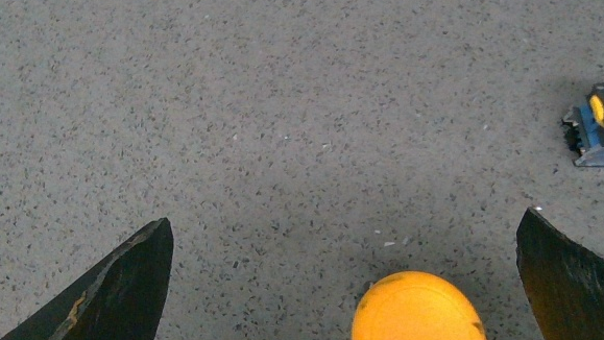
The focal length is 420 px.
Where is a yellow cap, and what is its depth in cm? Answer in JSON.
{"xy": [419, 330], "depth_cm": 11.6}
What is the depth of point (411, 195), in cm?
21.2
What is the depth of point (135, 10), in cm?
28.5
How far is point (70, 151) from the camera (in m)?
0.235
